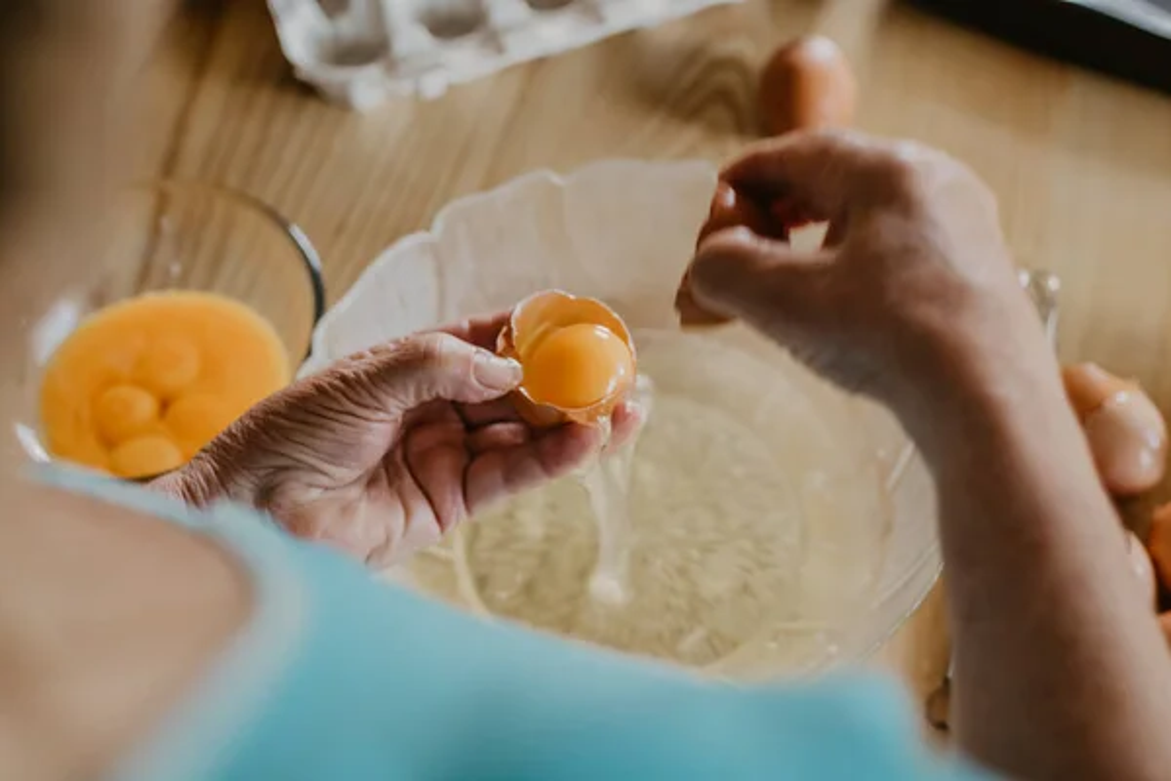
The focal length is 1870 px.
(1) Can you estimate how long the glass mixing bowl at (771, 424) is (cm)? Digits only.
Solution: 22.0
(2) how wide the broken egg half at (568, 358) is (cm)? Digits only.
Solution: 4.2
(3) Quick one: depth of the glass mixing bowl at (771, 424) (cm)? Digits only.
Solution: 69.5
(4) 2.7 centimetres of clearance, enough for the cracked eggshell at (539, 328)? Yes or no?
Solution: No.
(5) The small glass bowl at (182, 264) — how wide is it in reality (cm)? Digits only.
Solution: 11.0
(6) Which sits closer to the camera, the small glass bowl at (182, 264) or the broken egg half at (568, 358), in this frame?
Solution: broken egg half
